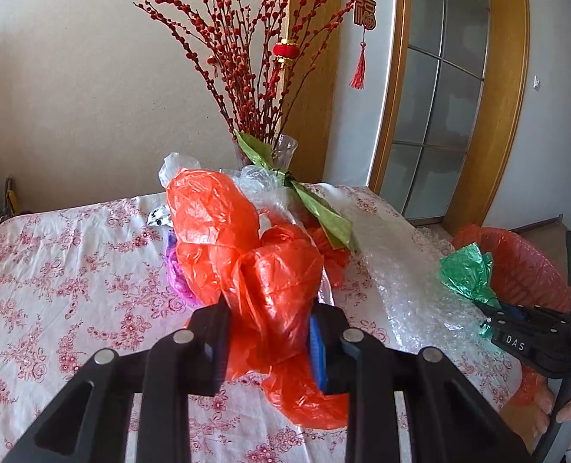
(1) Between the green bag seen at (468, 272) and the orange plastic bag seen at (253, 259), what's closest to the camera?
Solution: The orange plastic bag
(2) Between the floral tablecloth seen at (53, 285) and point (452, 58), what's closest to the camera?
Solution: The floral tablecloth seen at (53, 285)
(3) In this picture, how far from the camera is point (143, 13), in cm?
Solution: 45.4 cm
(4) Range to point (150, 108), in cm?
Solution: 62.8 cm
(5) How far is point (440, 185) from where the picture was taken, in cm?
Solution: 150.8 cm
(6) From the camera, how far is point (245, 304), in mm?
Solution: 98 mm
